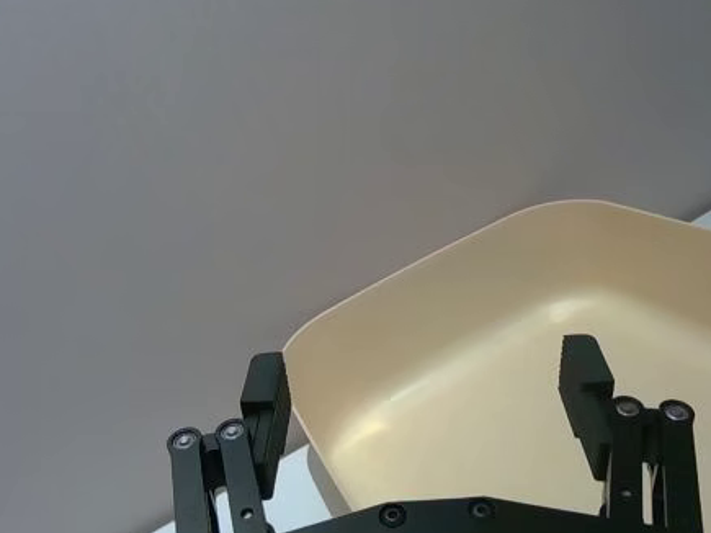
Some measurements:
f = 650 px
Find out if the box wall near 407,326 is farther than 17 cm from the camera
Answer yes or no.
yes
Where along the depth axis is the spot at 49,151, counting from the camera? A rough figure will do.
32 cm.
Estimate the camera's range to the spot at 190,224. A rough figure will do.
The camera is 36 cm from the spot at 190,224.
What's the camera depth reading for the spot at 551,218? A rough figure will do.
Depth: 44 cm.
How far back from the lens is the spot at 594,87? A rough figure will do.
About 45 cm.
